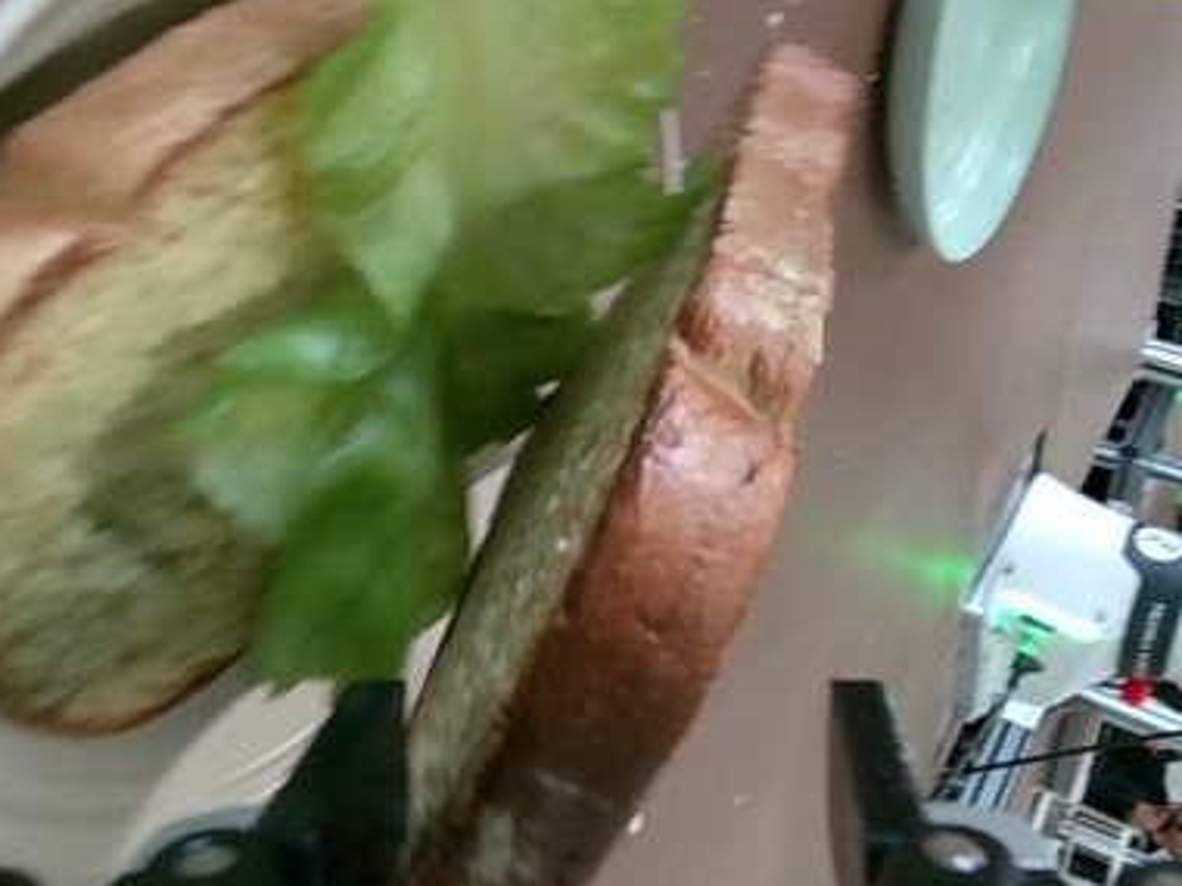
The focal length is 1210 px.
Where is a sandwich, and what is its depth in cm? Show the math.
Location: (175, 380)
Edges: (43, 728), (827, 60)
Size in pixels = sqrt((827 - 43)^2 + (728 - 60)^2) = 1030 px
True size ≈ 15.7 cm
Depth = focal length * true size / size in pixels = 1210 * 15.7 / 1030 = 18.4 cm
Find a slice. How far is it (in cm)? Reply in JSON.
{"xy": [45, 315], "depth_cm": 14.6}
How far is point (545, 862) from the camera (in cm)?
13.8
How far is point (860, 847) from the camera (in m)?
0.127
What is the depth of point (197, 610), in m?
0.196
